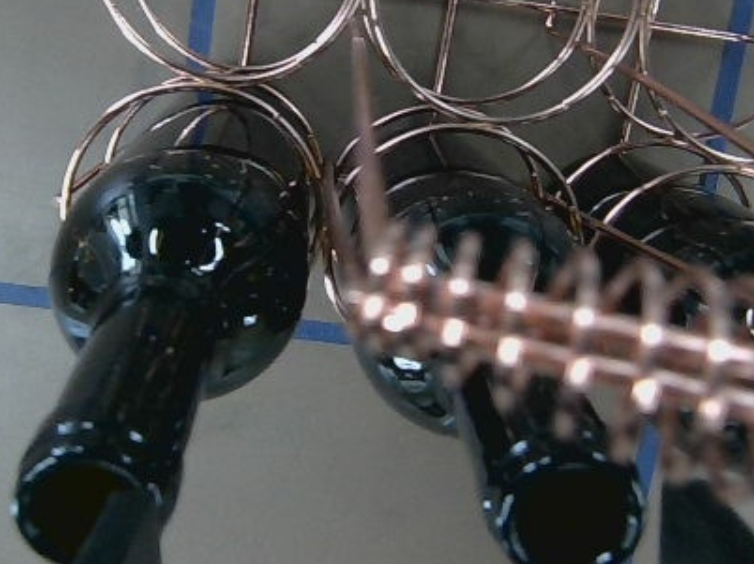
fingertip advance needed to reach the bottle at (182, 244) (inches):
2.5
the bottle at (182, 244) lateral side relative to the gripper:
left
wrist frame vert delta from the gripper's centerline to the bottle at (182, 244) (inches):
1.4 up
